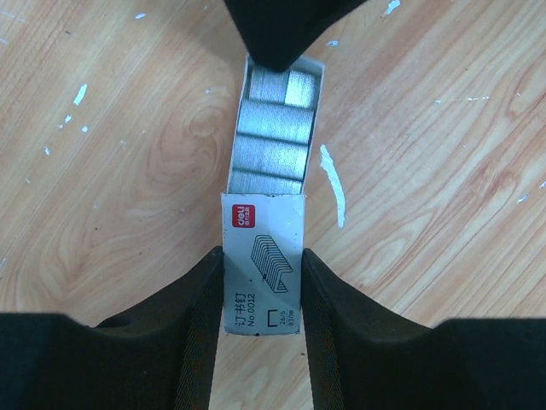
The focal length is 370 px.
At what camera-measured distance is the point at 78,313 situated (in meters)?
0.154

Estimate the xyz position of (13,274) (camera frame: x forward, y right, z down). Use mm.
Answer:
(151, -110, 29)

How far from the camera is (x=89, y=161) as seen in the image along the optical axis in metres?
0.146

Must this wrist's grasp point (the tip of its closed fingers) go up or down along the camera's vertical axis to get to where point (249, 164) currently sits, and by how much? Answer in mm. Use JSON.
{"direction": "up", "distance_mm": 35}

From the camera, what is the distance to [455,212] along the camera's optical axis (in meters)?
0.153

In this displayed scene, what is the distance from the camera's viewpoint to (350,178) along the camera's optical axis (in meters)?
0.150

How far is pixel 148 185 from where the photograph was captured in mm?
148

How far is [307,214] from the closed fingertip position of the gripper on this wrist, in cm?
2.5

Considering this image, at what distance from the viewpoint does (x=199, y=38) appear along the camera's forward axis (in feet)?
0.462

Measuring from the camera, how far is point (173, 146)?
0.146 meters

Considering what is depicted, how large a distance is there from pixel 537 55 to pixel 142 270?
0.590 feet

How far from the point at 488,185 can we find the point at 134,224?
14.6 centimetres

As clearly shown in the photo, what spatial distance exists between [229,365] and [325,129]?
4.24 inches

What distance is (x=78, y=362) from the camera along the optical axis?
38 mm

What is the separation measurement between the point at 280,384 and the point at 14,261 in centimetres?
12.5

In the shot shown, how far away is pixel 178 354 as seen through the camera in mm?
66

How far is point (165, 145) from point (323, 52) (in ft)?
0.235

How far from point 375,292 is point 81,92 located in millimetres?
144

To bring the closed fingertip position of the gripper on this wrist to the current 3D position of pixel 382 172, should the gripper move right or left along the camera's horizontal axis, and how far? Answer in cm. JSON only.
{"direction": "right", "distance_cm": 4.9}

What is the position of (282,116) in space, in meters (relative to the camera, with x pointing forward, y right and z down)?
(0.136, 0.004, -0.032)

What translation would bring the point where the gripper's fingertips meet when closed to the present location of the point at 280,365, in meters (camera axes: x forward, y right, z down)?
(0.010, 0.008, 0.050)

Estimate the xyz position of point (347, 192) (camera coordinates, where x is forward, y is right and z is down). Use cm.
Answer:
(15.0, 3.0, -0.5)
